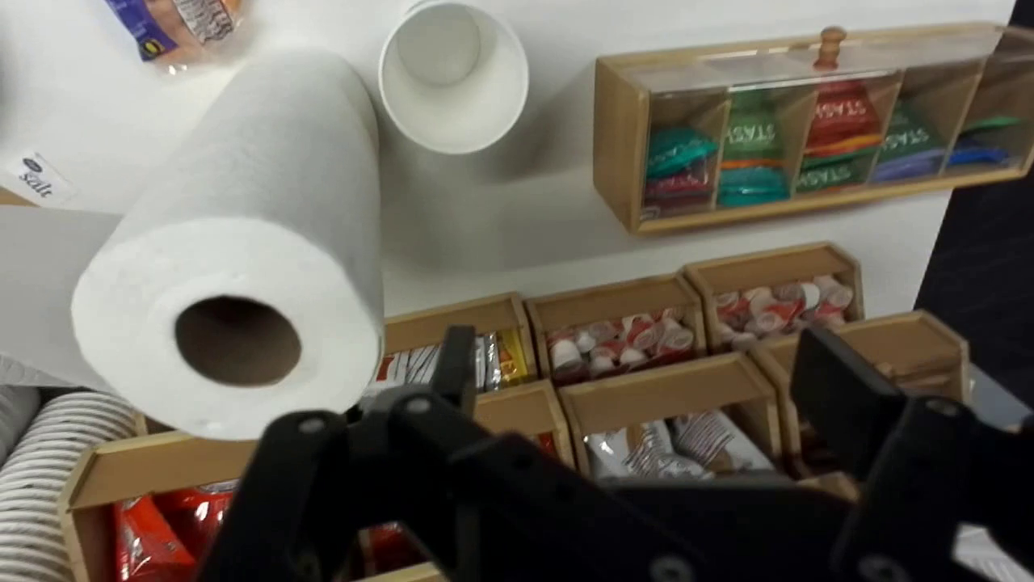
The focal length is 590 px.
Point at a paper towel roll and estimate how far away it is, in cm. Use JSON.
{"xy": [256, 284], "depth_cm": 20.6}
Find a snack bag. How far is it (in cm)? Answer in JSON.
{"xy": [152, 556], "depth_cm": 38.9}
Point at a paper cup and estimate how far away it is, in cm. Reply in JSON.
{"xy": [454, 59], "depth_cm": 43.6}
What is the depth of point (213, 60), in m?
0.412
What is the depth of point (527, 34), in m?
0.445
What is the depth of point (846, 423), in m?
0.136
